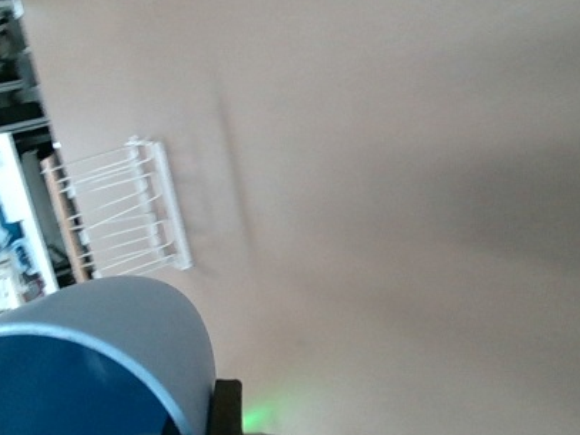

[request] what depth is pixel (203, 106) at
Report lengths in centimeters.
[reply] 75.9 cm
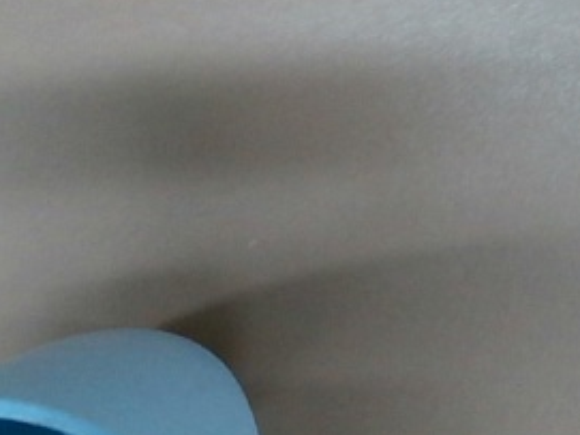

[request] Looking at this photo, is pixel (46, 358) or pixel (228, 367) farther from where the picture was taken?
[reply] Pixel (228, 367)
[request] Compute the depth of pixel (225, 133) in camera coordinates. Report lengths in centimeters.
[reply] 22.6 cm
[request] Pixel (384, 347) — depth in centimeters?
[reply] 23.3 cm
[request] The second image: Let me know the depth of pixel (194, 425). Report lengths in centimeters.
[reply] 15.3 cm
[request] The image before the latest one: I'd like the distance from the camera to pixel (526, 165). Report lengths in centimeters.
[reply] 40.2 cm
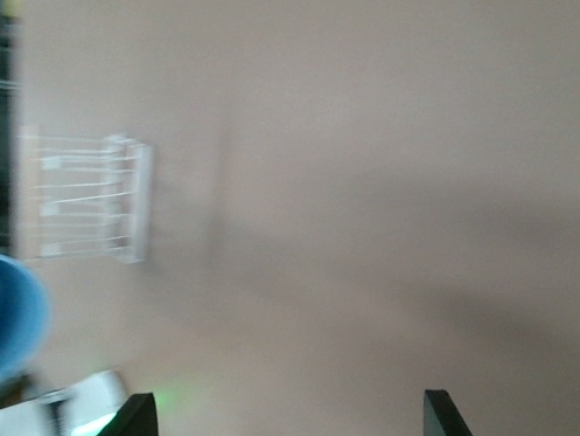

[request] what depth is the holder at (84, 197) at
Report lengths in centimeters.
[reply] 104.5 cm
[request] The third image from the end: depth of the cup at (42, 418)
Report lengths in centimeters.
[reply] 18.2 cm
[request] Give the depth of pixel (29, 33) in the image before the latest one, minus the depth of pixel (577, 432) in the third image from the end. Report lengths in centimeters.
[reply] -21.0 cm
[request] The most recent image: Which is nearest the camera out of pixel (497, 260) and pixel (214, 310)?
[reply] Pixel (497, 260)
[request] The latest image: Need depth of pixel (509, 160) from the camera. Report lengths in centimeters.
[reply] 41.3 cm
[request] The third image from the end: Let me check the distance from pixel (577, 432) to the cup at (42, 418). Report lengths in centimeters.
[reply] 40.6 cm
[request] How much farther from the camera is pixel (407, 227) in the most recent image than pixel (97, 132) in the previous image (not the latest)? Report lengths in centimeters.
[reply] 26.3 cm
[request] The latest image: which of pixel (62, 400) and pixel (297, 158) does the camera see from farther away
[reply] Pixel (62, 400)
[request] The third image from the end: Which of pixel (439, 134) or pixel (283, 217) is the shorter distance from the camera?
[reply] Pixel (439, 134)
